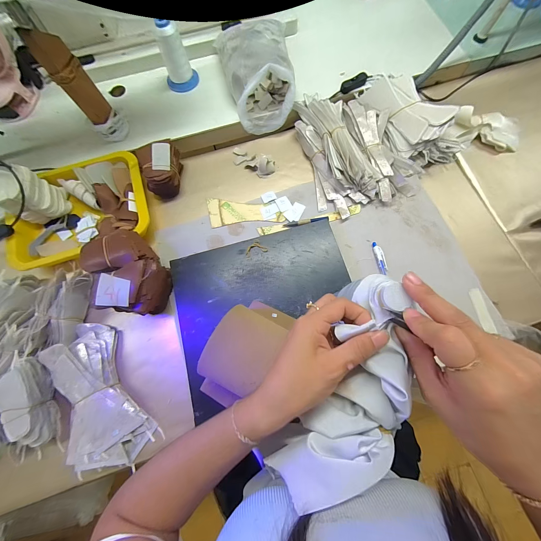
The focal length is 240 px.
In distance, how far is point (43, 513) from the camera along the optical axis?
1.700 feet

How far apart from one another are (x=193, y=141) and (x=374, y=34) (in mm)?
511

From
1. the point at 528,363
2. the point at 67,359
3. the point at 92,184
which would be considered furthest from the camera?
the point at 92,184

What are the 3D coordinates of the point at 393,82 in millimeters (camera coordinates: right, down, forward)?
(243, -370, 479)

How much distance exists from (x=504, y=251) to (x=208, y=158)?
61.2cm

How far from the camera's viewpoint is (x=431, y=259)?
1.462 feet

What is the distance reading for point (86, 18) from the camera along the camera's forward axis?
1.634ft

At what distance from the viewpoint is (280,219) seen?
48.1 centimetres

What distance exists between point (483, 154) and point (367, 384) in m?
0.58

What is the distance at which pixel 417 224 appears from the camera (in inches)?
18.38

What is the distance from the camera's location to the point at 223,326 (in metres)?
0.29

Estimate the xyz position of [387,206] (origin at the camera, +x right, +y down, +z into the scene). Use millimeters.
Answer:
(231, -127, 481)

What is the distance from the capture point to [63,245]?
0.48 meters

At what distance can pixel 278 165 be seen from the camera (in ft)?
1.70

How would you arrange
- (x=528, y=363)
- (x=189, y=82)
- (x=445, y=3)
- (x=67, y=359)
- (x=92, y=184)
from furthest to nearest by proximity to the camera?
1. (x=445, y=3)
2. (x=189, y=82)
3. (x=92, y=184)
4. (x=67, y=359)
5. (x=528, y=363)

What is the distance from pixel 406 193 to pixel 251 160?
0.32 m

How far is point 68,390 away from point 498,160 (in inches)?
35.38

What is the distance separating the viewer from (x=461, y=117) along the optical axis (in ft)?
1.59

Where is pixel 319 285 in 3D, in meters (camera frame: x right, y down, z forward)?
(0.083, 0.026, 0.417)

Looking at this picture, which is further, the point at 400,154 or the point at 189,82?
the point at 189,82

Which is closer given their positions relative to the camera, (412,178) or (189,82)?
(412,178)

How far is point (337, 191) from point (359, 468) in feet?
1.41

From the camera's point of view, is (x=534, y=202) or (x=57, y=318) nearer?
(x=57, y=318)
